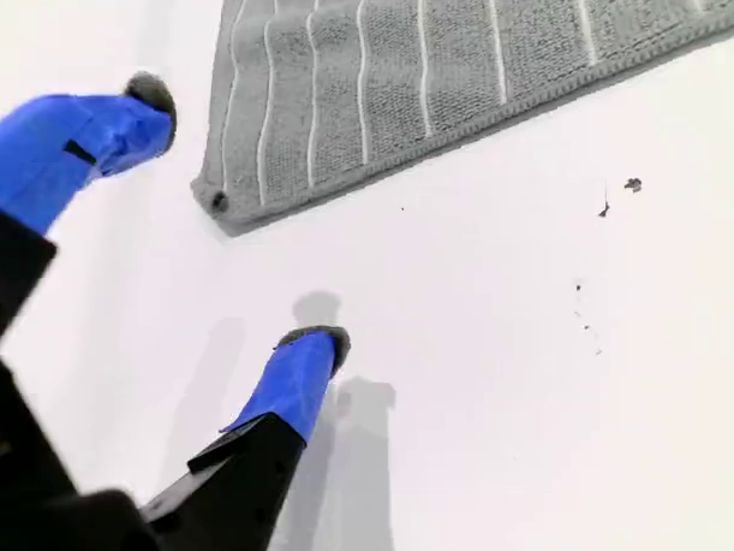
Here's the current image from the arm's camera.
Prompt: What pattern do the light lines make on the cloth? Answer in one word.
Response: Stripes

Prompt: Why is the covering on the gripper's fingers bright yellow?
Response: The covering on the gripper's fingers is blue, not yellow.

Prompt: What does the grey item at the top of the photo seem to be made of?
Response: Woven fabric

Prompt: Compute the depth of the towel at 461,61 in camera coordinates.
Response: 16.9 centimetres.

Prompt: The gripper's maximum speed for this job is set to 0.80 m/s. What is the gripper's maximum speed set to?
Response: 0.80 m/s

